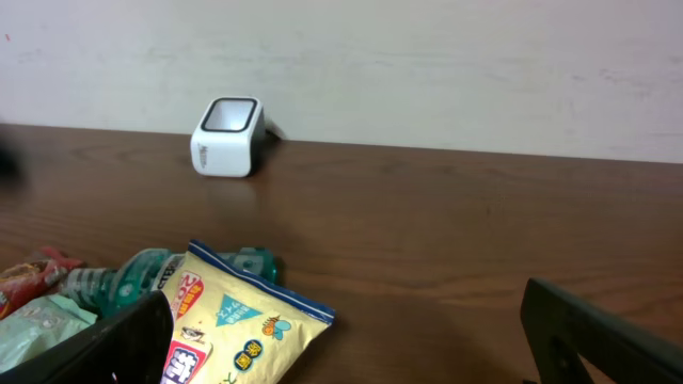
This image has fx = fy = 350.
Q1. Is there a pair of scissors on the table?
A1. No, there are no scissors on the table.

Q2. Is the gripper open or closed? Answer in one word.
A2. Open

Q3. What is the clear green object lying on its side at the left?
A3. A plastic bottle

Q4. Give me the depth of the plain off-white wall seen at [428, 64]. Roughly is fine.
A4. 53 centimetres

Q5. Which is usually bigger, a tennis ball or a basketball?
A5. A basketball is bigger than a tennis ball.

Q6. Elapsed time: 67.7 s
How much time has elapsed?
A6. 67.7 seconds have elapsed.

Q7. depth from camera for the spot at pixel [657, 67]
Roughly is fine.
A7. 49 centimetres

